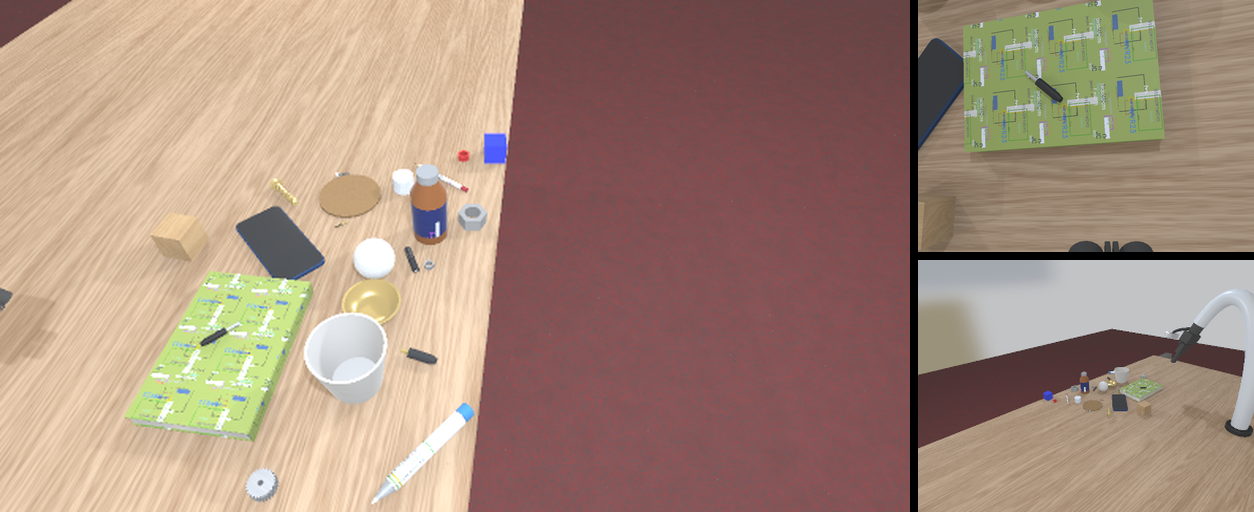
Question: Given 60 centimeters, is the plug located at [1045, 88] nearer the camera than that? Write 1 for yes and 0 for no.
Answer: 1

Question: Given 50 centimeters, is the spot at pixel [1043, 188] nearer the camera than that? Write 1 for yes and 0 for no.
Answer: 1

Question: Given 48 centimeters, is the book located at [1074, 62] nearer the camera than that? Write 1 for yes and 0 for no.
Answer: 1

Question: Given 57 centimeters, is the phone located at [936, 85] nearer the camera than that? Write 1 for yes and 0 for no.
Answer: 1

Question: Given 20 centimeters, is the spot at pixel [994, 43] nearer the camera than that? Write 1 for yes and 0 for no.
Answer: 0

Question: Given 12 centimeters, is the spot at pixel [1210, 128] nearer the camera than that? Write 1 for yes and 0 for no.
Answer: 0

